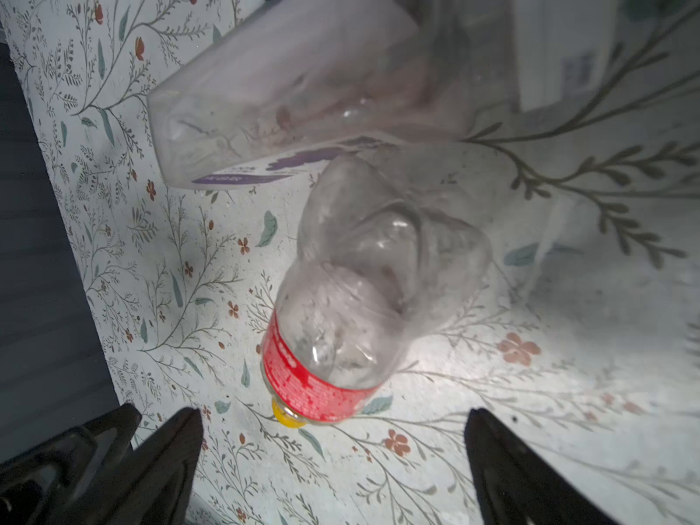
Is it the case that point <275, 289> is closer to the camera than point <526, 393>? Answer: No
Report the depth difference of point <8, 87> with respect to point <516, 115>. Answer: About 12.4 inches
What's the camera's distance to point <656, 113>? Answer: About 3.6 inches
